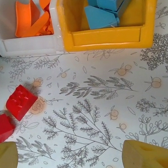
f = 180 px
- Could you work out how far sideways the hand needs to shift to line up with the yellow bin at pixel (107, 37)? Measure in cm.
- Right 5 cm
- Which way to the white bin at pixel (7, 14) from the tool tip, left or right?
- Left
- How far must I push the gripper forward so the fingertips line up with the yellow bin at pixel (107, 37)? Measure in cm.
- Approx. 17 cm
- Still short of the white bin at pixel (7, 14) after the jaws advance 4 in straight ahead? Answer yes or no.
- Yes
